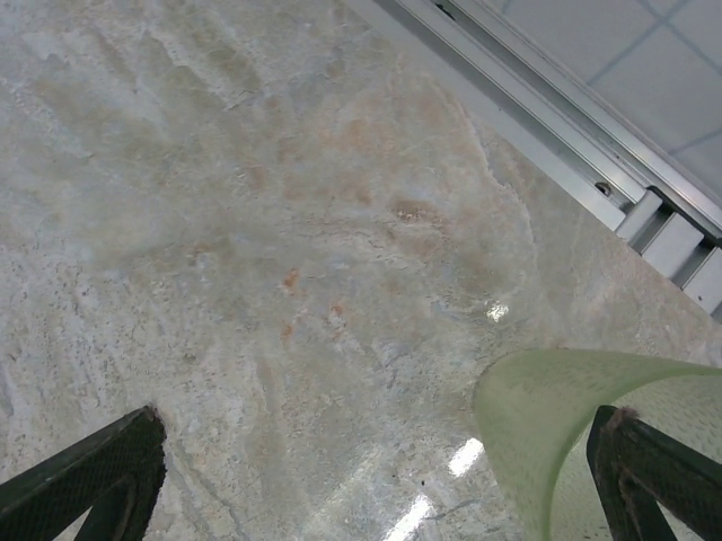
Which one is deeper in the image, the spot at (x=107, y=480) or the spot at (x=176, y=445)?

The spot at (x=176, y=445).

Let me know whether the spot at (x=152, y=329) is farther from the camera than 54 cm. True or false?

False.

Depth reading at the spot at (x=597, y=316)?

22.5 cm.

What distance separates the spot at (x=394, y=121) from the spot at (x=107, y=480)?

19.8 cm.

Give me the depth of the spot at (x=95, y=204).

22.4 cm.

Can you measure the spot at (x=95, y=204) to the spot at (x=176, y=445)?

12.9 cm.

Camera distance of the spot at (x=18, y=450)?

21.9 cm.

